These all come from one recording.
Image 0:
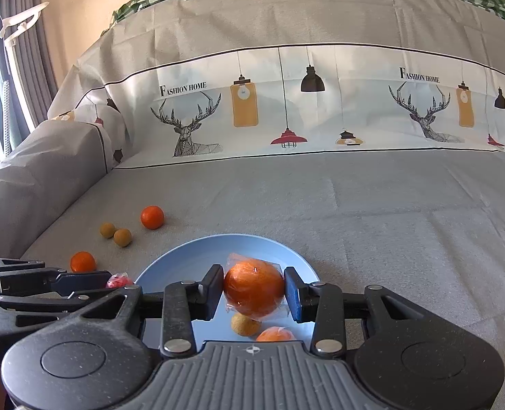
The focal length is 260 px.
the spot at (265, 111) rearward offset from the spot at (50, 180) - 0.209 meters
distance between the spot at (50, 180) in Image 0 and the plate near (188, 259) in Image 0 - 0.337 meters
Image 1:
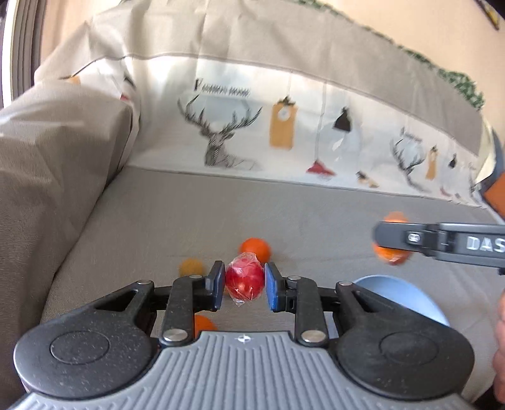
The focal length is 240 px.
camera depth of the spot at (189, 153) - 0.485 meters
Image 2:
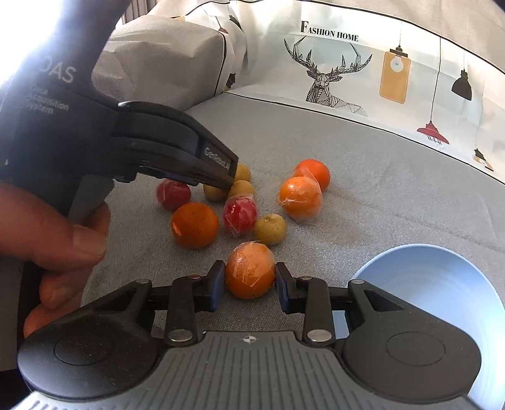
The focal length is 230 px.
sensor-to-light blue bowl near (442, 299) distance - 0.143 meters
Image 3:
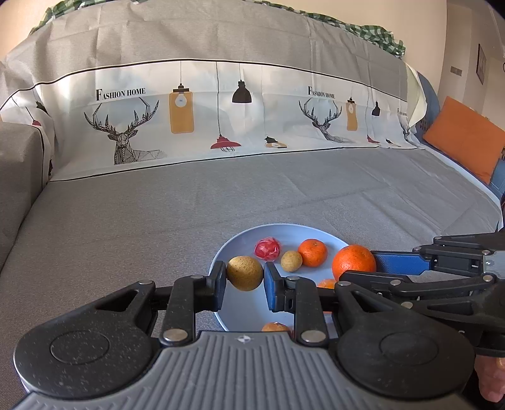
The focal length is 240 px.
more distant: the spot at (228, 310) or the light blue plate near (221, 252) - The light blue plate near (221, 252)
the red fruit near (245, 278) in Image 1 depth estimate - 0.135 meters
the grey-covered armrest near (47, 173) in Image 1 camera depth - 0.160 meters
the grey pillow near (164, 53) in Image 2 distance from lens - 0.252 meters
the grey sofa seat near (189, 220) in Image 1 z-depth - 0.329 meters
